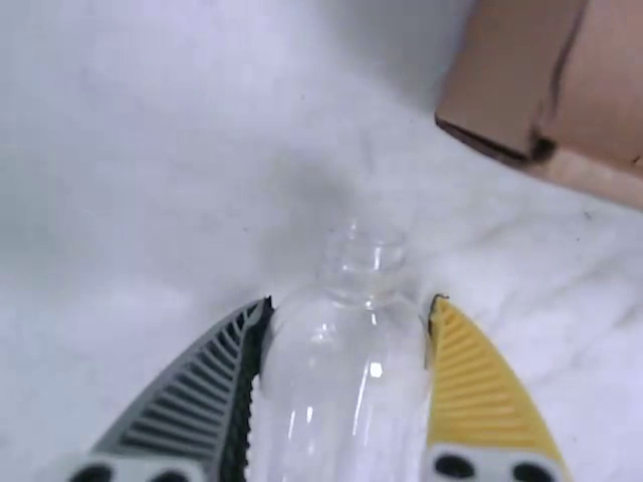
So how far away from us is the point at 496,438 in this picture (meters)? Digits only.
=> 0.080
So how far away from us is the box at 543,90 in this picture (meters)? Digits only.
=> 0.058
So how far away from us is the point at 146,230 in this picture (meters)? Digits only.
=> 0.123
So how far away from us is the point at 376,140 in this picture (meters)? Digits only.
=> 0.115
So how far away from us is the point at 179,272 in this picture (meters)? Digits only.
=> 0.127
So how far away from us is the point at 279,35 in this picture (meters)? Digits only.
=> 0.107
